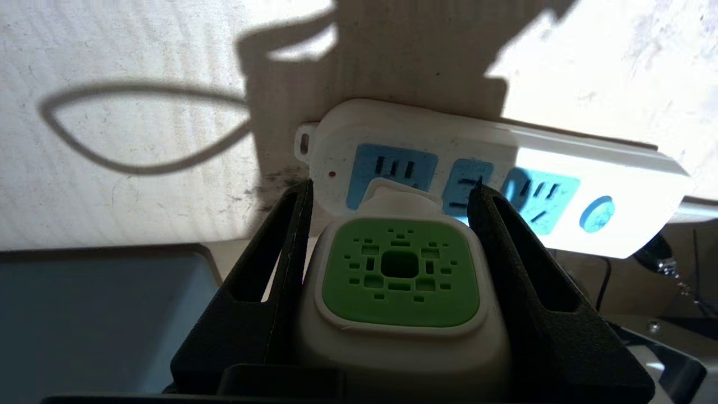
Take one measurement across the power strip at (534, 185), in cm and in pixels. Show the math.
Real span ≈ 18.0 cm
Edges: (295, 148), (677, 207)
Apparent span = √((677 - 295)² + (207 - 148)²) = 387 px
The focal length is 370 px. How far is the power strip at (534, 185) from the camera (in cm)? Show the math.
Distance from the camera = focal length × real span / apparent span = 370 × 18.0 / 387 = 17.2 cm
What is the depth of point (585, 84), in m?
0.161
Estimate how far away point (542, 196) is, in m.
0.163
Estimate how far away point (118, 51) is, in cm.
15.3
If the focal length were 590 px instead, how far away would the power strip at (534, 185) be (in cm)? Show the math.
Distance from the camera = focal length × real span / apparent span = 590 × 18.0 / 387 = 27.4 cm
